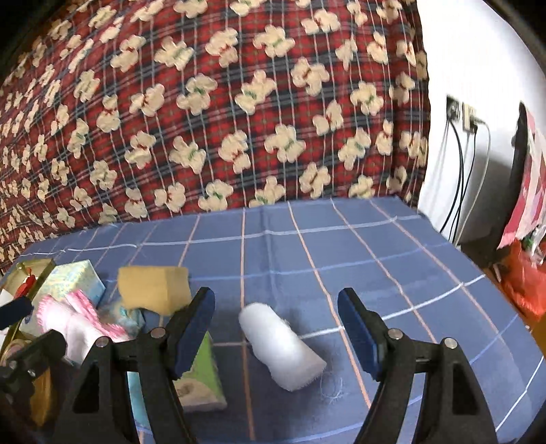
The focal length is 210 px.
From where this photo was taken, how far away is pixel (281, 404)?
11.8cm
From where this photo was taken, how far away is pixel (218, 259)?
27.8cm
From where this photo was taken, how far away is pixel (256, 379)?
13.7cm
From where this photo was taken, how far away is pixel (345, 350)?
15.5cm
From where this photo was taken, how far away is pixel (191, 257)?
28.4cm
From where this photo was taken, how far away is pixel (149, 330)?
17.3cm
